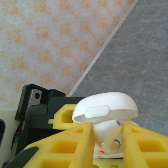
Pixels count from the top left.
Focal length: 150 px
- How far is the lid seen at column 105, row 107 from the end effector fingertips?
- 14 millimetres
